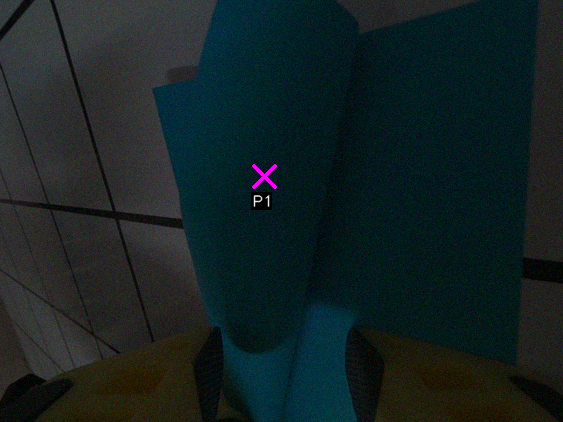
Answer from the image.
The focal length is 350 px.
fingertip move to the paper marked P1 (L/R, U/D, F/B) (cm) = left by 0.5; up by 5.0; back by 0.8
